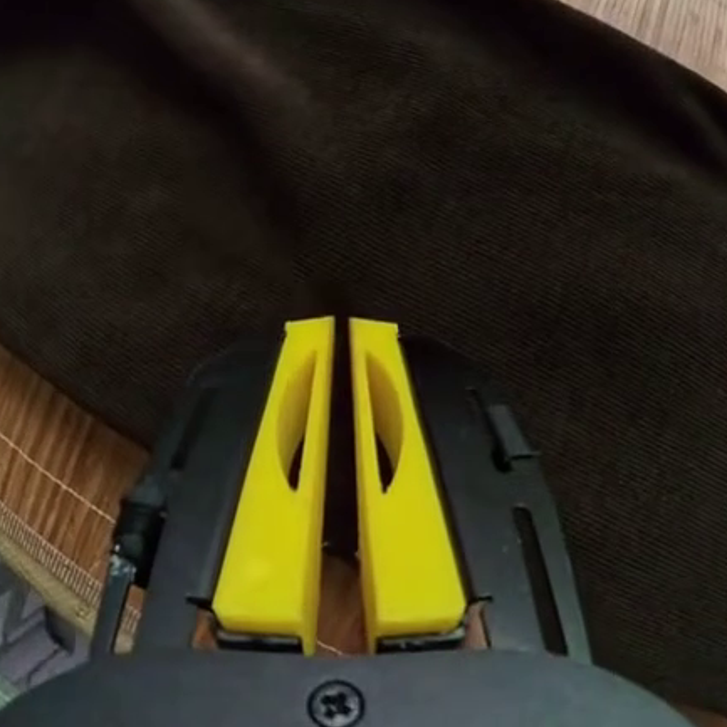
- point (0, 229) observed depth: 8.4 inches.
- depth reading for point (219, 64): 7.9 inches.
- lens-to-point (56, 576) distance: 8.7 inches.
